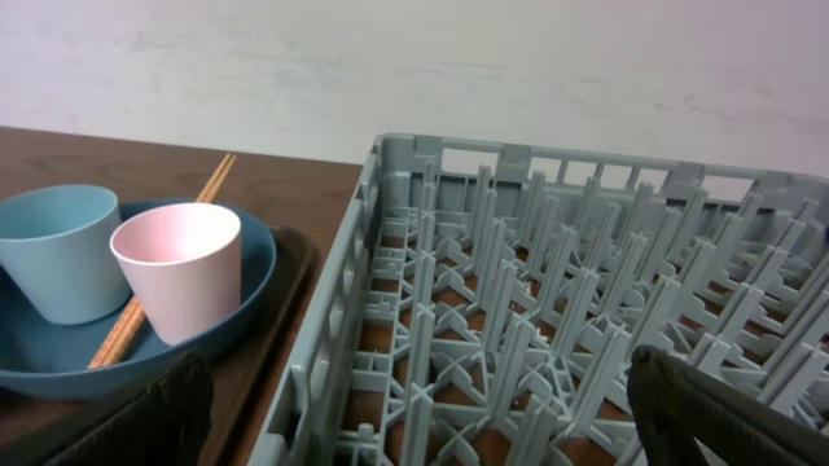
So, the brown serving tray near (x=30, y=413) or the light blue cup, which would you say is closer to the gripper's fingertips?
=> brown serving tray
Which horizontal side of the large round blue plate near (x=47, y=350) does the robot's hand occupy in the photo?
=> right
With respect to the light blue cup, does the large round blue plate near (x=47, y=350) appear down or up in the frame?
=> down
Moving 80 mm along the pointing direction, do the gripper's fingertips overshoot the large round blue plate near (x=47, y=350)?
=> No.
